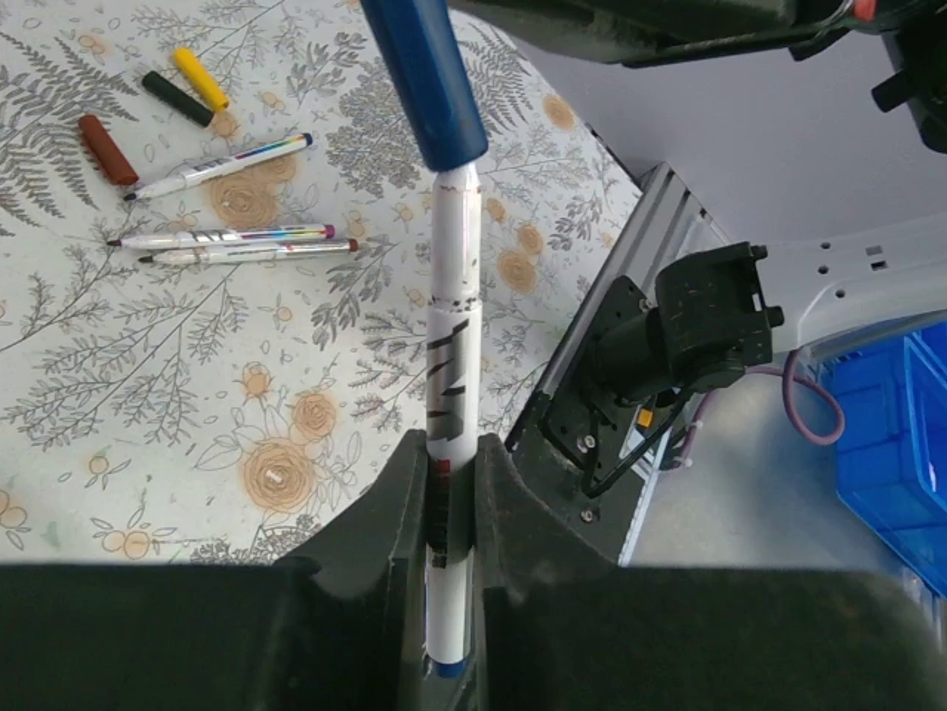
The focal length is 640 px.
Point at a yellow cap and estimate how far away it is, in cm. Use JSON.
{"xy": [184, 58], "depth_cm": 39.5}
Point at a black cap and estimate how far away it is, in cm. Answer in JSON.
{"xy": [157, 85], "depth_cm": 37.7}
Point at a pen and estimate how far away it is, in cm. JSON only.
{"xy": [231, 163], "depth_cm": 39.3}
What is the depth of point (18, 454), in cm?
28.3
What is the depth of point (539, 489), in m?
0.447
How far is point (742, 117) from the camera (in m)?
0.657
